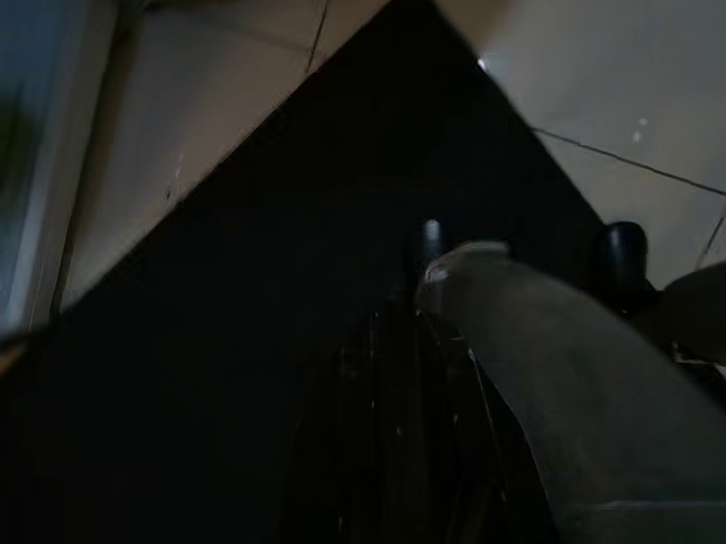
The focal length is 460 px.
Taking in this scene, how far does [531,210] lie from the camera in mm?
622

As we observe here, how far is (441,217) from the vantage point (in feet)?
2.044

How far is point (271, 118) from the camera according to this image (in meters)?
0.624

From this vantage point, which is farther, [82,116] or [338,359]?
[82,116]

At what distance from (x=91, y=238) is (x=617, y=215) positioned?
72.9cm

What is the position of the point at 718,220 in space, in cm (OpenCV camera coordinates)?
(49.2, -7.3, 62.1)

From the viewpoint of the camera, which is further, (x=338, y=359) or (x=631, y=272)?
(x=631, y=272)

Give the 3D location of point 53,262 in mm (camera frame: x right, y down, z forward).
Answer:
(-408, -14, 592)

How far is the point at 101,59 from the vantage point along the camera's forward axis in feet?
1.901

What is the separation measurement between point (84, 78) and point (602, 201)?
70.2cm

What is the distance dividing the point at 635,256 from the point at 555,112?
0.728ft

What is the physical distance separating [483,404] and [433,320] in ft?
0.086

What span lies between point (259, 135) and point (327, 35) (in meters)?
0.165

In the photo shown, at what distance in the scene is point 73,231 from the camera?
0.623 metres

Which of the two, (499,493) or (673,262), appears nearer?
(499,493)

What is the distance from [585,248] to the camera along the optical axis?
2.056 feet

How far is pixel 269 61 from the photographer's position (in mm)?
620

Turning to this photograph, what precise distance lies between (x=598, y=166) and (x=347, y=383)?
65.0 centimetres

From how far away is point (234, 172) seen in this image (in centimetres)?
62.4

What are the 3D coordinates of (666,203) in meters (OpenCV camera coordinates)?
(0.420, -0.096, 0.622)

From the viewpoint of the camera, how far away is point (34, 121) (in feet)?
1.753
